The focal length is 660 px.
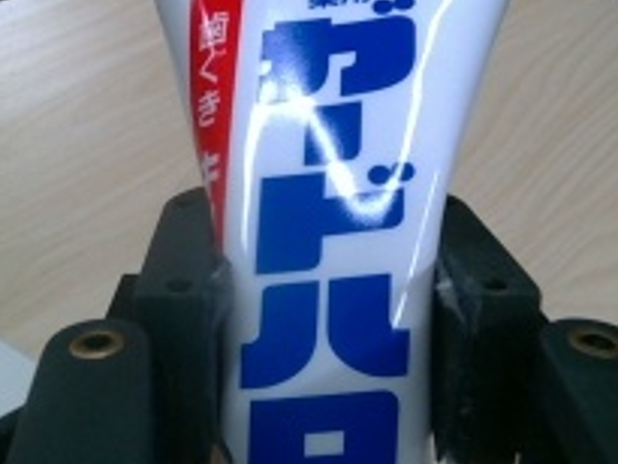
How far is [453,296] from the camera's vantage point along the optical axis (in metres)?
0.082

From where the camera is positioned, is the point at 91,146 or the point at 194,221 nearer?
the point at 194,221

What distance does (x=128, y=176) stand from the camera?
32.6 centimetres

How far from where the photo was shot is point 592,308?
342 millimetres

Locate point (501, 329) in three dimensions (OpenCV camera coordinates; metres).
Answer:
(0.022, 0.011, 0.078)

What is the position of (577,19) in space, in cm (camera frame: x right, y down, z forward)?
(19.0, -15.2, 47.8)

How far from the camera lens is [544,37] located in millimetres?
458

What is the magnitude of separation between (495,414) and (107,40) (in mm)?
353

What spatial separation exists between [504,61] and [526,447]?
1.287ft

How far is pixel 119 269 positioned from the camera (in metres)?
0.298

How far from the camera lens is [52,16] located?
37.6 centimetres

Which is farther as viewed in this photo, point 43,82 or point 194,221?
point 43,82

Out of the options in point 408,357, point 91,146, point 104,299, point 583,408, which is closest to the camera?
point 583,408

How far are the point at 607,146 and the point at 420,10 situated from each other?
370mm

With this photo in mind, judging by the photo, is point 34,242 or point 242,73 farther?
point 34,242

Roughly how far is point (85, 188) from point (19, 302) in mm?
67

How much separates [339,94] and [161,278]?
0.031 meters

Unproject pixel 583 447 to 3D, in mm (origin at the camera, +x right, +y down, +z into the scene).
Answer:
(25, 20, 64)

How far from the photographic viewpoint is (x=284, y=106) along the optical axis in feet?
0.269

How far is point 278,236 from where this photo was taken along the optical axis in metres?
0.083

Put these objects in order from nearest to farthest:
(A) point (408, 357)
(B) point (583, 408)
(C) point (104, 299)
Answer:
(B) point (583, 408)
(A) point (408, 357)
(C) point (104, 299)

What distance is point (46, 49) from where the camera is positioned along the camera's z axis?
14.25 inches

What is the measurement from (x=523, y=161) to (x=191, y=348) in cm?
34.6
